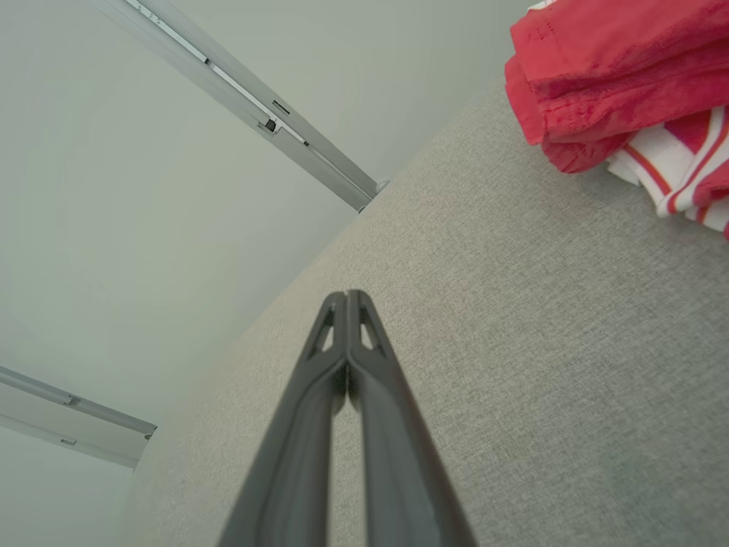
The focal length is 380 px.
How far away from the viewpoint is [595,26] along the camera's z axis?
17.0 centimetres

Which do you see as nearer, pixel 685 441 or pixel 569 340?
pixel 685 441

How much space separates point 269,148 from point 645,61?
25.89 inches

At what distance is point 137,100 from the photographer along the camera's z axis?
64.0 centimetres

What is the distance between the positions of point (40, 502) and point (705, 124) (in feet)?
4.29

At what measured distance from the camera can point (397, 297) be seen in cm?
29.3

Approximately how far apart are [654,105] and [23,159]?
0.95m

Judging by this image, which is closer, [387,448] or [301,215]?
[387,448]

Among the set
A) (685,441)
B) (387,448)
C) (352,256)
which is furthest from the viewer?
(352,256)

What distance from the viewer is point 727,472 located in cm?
12.7

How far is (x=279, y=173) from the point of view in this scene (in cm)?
74.7

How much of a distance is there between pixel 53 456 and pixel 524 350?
1239 millimetres

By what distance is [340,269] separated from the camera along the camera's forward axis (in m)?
0.40

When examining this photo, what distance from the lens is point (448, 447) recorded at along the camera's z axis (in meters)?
0.20

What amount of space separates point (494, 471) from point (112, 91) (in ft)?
2.63

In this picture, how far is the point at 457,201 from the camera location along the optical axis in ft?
1.00

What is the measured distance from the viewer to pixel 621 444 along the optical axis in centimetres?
15.1

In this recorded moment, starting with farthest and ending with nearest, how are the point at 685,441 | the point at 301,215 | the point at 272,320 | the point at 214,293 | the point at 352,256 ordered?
the point at 214,293, the point at 301,215, the point at 272,320, the point at 352,256, the point at 685,441

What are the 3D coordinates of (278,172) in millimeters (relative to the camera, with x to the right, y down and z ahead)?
(-175, -204, 746)

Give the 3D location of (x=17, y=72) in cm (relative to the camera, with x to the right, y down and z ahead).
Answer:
(-60.9, -35.4, 58.3)

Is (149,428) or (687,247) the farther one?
(149,428)

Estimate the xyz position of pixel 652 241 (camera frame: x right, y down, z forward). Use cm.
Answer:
(13.1, -1.4, 17.9)

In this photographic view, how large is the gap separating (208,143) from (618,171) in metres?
0.69
